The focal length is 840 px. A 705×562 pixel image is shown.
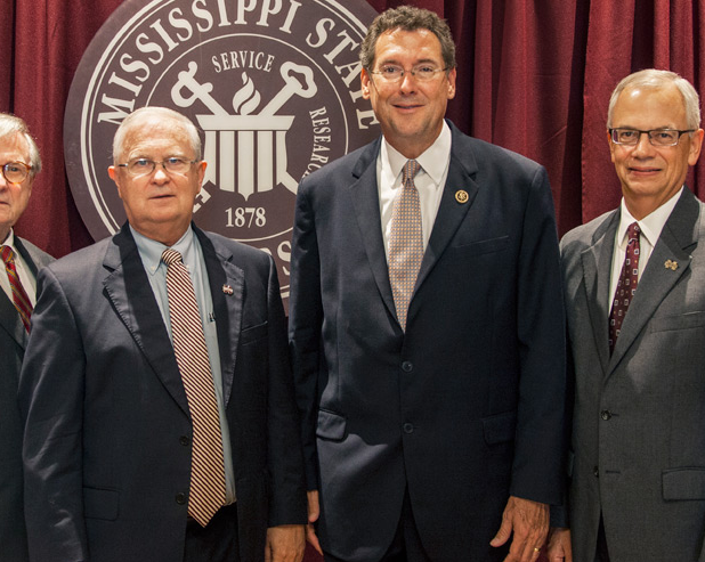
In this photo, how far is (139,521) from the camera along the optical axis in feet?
5.71

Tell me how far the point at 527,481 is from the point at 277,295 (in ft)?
2.30

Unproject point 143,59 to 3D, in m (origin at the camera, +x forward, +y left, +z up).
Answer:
(2.54, 0.64, 0.68)

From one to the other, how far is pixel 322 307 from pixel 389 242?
231mm

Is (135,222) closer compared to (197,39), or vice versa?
(135,222)

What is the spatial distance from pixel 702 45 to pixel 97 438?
7.12ft

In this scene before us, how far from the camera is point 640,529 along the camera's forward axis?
1822mm

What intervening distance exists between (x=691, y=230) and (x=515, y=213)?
0.38 metres

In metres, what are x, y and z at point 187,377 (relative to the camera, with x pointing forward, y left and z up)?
(1.80, 0.36, -0.21)

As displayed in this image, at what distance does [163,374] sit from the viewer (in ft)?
5.75

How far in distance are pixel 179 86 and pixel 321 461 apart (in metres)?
1.29

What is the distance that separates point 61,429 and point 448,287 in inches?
34.5

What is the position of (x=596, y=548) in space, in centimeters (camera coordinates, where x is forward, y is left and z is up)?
(190, -54, -60)

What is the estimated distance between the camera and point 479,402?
1.87 m

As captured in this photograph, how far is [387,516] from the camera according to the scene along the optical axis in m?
1.86

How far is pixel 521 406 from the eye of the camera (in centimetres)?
187

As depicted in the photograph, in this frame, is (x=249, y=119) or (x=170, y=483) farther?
(x=249, y=119)

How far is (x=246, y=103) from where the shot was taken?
260 centimetres

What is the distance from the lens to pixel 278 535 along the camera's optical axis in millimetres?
1929

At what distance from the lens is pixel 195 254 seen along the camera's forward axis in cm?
194

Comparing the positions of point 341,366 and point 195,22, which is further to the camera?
point 195,22
